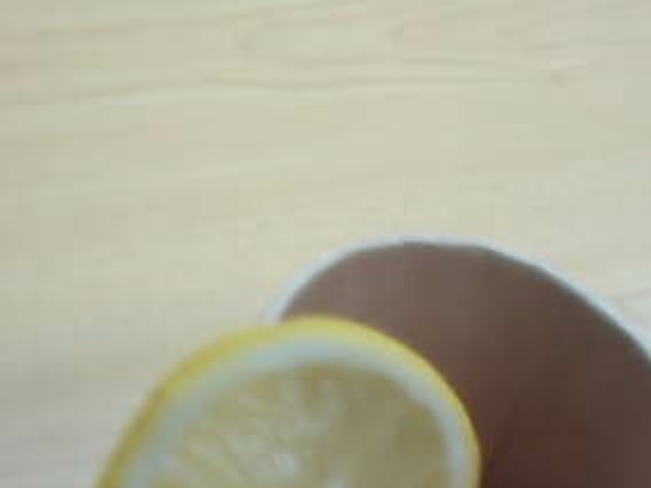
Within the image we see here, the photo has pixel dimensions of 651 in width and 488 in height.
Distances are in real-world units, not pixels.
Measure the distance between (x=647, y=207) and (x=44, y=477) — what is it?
0.741 ft

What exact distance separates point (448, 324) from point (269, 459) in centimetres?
6.3

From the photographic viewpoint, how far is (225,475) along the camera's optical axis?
133 mm

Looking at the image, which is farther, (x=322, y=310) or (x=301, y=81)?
(x=301, y=81)

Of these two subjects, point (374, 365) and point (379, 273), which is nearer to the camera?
point (374, 365)

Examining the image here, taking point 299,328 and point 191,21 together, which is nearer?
point 299,328

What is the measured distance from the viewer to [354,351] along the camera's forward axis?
0.140 meters

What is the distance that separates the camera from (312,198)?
0.334m

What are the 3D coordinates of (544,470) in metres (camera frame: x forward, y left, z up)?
(0.194, -0.041, -0.043)

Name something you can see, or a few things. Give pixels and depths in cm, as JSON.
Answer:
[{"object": "thin pale yellow round slice", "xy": [287, 484], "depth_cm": 13.7}, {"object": "beige paper cup", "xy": [606, 484], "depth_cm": 17.9}]

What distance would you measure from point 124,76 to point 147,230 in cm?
7.7

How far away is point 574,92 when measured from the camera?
0.410 meters

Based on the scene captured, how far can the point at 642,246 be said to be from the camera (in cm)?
34.8

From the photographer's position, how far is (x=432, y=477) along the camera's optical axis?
153 millimetres

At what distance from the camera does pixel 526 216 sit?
348 mm

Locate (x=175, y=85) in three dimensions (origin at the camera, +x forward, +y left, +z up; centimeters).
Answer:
(36.4, 5.2, 5.5)

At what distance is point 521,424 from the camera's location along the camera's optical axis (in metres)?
0.195

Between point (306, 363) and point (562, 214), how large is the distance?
0.762 feet
